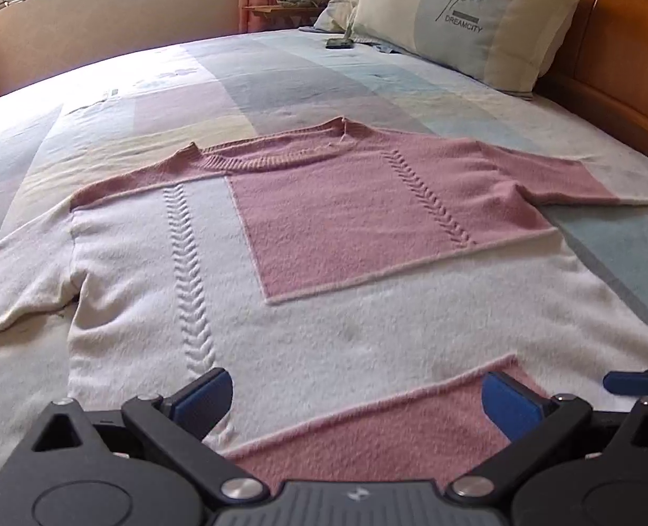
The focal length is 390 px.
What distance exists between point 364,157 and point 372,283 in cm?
15.3

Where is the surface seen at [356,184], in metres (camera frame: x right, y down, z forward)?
(0.026, -0.064, 0.316)

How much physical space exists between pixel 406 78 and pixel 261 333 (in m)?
0.475

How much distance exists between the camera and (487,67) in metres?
0.626

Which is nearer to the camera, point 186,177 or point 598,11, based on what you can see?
point 186,177

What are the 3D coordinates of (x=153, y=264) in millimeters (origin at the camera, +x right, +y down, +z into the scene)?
(-116, 0, 252)

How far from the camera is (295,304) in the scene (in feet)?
0.745

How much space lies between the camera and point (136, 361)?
0.198m

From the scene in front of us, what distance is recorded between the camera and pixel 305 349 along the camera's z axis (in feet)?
0.672

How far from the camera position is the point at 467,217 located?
283 millimetres

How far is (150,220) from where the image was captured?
0.287 m

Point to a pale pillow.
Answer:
[473, 13]

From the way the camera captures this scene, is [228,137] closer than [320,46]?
Yes

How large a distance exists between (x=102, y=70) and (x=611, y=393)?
93.8 centimetres

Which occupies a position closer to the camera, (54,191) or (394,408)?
(394,408)

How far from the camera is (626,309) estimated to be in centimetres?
21.8

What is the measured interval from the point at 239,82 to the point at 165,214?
31.3 centimetres

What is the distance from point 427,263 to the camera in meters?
0.249
